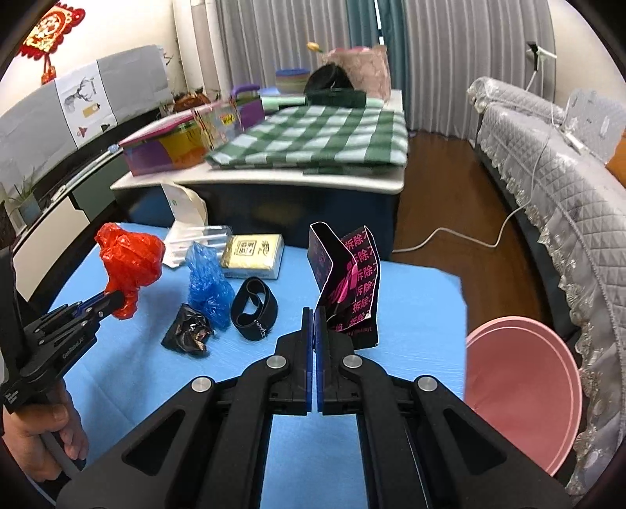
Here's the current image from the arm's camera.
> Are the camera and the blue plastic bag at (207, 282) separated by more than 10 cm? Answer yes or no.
yes
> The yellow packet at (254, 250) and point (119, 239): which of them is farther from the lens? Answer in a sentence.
It's the yellow packet at (254, 250).
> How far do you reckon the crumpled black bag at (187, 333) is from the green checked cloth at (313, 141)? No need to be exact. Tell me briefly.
About 28 cm apart.
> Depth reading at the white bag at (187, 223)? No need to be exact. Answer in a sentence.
I'd estimate 34 cm.
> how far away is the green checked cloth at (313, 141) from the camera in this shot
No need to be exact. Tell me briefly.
Roughly 30 cm from the viewpoint.
